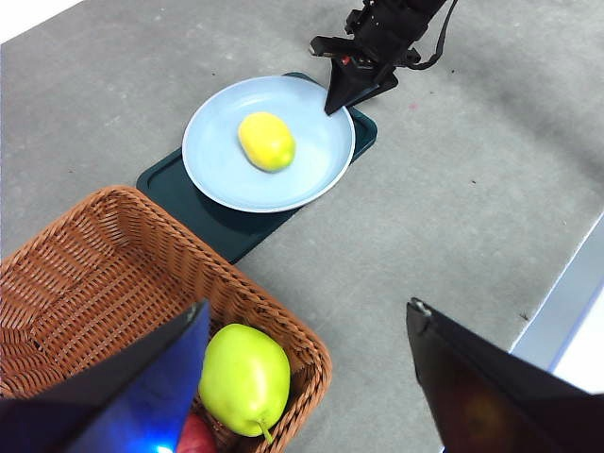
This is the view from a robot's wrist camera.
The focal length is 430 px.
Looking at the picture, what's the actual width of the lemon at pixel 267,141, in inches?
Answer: Probably around 2.2 inches.
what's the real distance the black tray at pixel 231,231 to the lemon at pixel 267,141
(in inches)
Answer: Best guess: 4.2 inches.
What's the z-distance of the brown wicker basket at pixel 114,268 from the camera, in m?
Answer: Depth: 0.442 metres.
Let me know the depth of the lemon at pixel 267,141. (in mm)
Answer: I'd say 465 millimetres.
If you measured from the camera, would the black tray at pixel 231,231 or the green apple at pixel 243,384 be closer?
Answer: The green apple is closest.
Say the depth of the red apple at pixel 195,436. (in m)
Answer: About 0.310 metres from the camera.
